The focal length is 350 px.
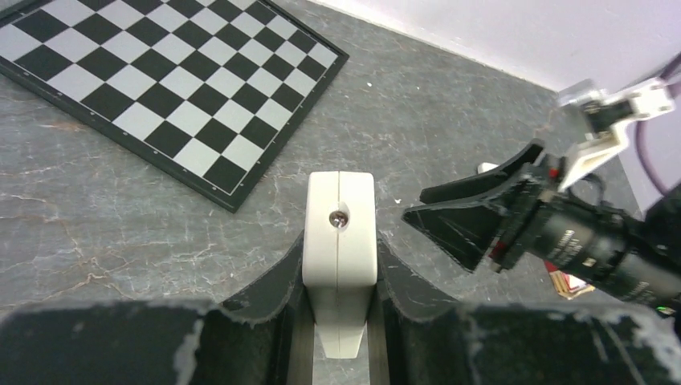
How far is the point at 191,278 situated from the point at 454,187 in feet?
0.911

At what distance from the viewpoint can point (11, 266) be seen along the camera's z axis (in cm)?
29.6

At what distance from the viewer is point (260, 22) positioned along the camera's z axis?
0.493 meters

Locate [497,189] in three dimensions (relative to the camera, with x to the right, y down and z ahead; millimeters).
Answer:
(115, -3, 264)

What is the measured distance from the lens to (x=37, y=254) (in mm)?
306

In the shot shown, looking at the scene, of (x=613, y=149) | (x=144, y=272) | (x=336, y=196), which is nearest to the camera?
(x=336, y=196)

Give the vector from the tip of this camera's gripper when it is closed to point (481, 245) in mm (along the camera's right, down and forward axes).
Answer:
(113, 25, 136)

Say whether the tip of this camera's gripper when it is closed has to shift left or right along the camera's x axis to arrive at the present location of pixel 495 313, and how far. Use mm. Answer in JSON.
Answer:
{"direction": "right", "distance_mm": 17}

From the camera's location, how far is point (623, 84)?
81.1 cm

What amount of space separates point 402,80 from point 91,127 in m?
0.451

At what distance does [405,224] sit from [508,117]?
1.199ft

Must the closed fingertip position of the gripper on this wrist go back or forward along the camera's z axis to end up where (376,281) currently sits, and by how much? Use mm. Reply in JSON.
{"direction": "back", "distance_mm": 54}

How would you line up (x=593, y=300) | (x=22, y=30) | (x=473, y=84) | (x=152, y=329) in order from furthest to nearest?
(x=473, y=84)
(x=593, y=300)
(x=22, y=30)
(x=152, y=329)

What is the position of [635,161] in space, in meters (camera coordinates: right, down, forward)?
(0.653, -0.072, 0.775)

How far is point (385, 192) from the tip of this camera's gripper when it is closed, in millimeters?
340

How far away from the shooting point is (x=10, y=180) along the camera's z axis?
1.050 feet

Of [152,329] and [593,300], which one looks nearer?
[152,329]

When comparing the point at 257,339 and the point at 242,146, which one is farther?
the point at 242,146

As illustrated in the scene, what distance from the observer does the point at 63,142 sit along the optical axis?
350 mm

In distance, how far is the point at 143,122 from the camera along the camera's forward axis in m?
0.369

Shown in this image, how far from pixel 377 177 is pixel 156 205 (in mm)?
277

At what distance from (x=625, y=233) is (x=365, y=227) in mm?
248

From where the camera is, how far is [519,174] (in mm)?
250

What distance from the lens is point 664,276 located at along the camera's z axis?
237 mm

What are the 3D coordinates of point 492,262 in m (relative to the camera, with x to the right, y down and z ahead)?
(0.124, 0.058, 0.292)

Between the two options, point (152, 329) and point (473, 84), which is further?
point (473, 84)

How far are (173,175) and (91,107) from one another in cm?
10.9
